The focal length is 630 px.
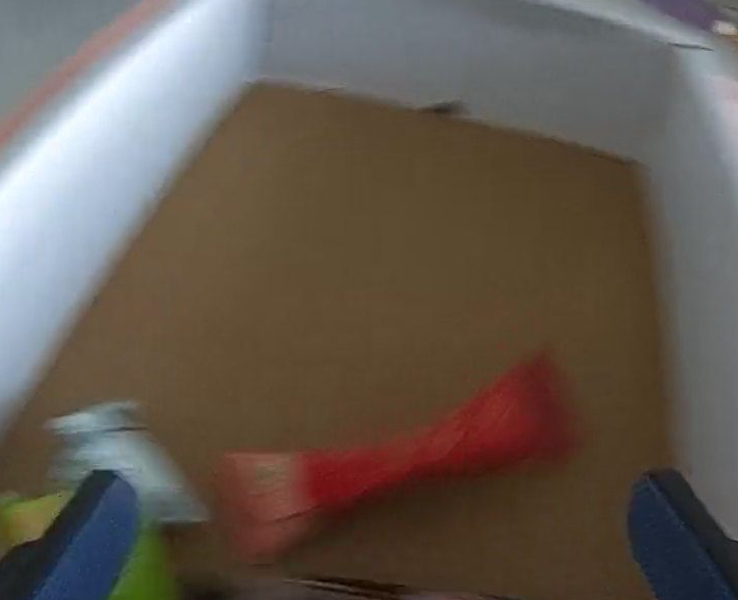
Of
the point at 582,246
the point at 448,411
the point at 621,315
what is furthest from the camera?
the point at 582,246

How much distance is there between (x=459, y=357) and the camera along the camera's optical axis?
0.909 ft

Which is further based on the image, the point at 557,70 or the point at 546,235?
the point at 557,70

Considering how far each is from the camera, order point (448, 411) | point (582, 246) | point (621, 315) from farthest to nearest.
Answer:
point (582, 246)
point (621, 315)
point (448, 411)

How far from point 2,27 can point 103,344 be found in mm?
2067

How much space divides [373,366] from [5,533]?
167 mm

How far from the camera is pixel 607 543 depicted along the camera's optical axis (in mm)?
223

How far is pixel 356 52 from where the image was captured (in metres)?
0.406

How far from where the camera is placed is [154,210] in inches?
12.72

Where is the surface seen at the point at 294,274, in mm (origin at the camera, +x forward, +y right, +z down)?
(301, -36, -12)

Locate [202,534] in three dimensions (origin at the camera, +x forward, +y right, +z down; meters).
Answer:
(0.210, -0.060, 0.084)

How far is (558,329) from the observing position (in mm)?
294

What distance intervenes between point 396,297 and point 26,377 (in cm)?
17.3

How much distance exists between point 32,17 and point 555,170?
205.0 cm

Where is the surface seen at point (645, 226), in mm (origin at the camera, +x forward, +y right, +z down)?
(355, 168, -45)

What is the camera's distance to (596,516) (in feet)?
0.755

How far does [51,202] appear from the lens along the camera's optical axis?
0.784 feet

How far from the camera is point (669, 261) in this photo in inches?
13.12

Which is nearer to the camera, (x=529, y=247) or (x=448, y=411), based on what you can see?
(x=448, y=411)

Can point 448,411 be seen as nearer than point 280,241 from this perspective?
Yes

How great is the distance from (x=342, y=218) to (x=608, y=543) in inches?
8.14

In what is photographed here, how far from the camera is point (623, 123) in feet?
1.295

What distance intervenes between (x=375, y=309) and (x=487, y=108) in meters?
0.198
